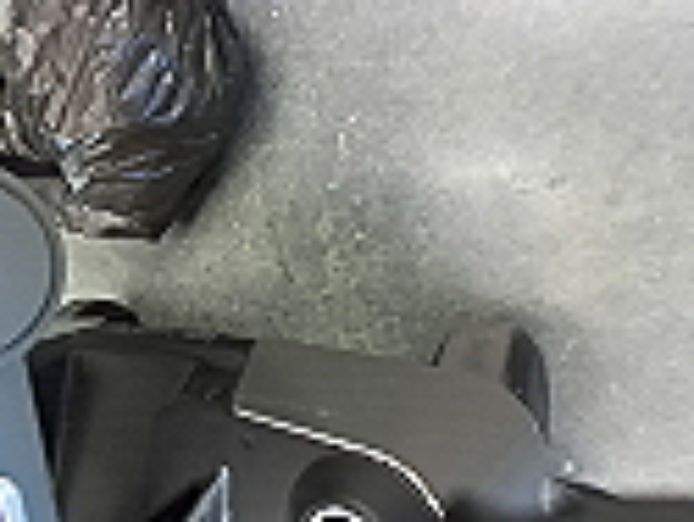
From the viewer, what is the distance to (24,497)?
294mm

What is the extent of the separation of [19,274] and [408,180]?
0.36 meters

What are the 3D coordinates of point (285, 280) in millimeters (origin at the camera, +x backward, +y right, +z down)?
(-612, -75, 24)

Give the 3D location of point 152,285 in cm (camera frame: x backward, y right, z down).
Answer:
(-73.8, -29.1, 3.8)

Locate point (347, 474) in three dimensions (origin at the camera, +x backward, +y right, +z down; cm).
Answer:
(-26.8, 0.0, 11.4)

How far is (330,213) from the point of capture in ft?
1.88

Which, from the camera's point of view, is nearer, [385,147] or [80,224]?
[385,147]

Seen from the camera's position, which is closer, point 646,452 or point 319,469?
point 319,469

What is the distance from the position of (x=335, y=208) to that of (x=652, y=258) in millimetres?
305

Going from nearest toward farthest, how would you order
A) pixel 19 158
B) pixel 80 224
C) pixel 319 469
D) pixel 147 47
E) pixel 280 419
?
1. pixel 319 469
2. pixel 280 419
3. pixel 147 47
4. pixel 19 158
5. pixel 80 224

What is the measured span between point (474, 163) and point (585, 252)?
128mm

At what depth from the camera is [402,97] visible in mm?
517

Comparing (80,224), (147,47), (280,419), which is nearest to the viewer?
(280,419)

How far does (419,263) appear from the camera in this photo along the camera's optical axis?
52.6 centimetres

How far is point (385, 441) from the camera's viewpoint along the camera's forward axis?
274mm

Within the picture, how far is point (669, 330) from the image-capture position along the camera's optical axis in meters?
0.42

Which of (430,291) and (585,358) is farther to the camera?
(430,291)

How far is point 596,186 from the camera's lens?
0.44m

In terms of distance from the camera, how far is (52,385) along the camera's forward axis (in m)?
0.48

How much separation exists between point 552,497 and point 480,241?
0.870 feet

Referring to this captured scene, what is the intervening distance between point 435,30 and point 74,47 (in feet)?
1.14

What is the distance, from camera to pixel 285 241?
60.6 cm

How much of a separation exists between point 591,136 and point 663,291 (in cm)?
14.2
